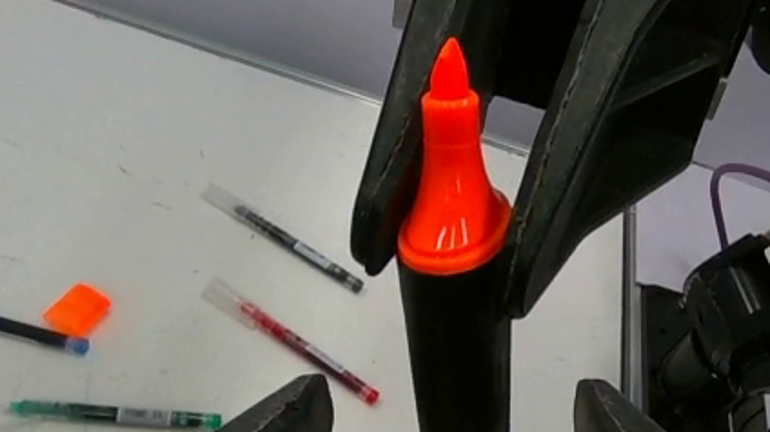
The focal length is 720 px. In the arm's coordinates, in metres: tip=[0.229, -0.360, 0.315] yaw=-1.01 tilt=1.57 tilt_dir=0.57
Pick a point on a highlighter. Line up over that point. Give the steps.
Highlighter: at (462, 416)
Where the gripper would land: (449, 393)
Gap right in the picture ≈ -0.003 m
Gap up in the picture ≈ -0.017 m
Picture right, in the arm's axes = (cos(yaw), sin(yaw)) = (cos(-1.01), sin(-1.01)) = (0.532, -0.847)
Picture up, in the arm's axes = (-sin(yaw), cos(yaw)) = (0.847, 0.532)
Move = gap right × picture right + gap up × picture up = -0.003 × (0.532, -0.847) + (-0.017) × (0.847, 0.532) = (-0.016, -0.007) m
New position = tip + move = (0.229, -0.360) + (-0.016, -0.007) = (0.213, -0.367) m
Distance to move = √((-0.016)² + (-0.007)²) = 0.017 m
Lined up to begin with (within 0.02 m)? 0.017 < 0.02, so yes
